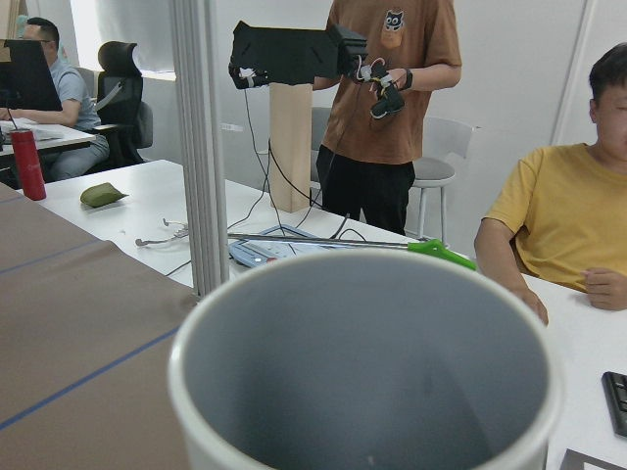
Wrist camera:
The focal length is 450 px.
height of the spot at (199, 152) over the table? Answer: 11 inches
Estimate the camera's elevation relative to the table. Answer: 17 inches
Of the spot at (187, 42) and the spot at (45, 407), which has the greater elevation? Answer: the spot at (187, 42)
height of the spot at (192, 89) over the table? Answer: 15 inches
